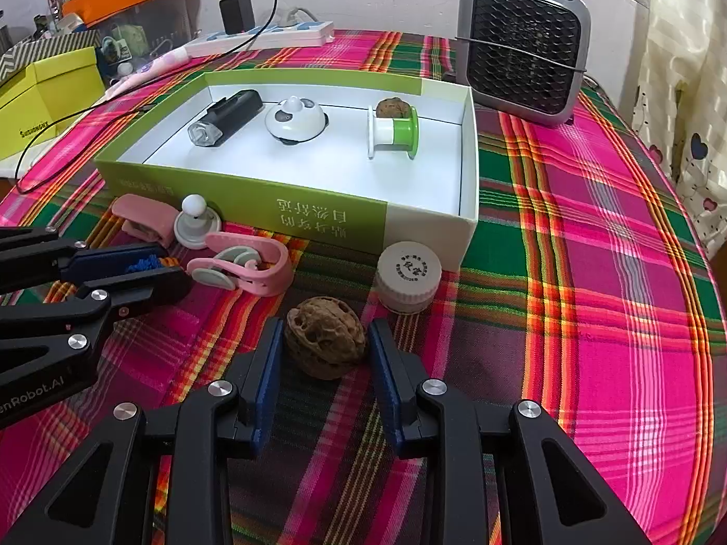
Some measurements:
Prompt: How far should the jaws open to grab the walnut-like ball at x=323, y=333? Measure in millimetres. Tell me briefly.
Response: The walnut-like ball at x=323, y=333 is roughly 27 millimetres across.

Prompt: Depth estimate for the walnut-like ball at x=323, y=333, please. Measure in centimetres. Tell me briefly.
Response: From the viewpoint of this photo, the walnut-like ball at x=323, y=333 is 10.4 centimetres away.

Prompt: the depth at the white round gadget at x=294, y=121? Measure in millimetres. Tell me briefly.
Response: The white round gadget at x=294, y=121 is at a depth of 210 millimetres.

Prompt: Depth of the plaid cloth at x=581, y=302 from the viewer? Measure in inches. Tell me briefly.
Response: The plaid cloth at x=581, y=302 sits 4.8 inches from the camera.

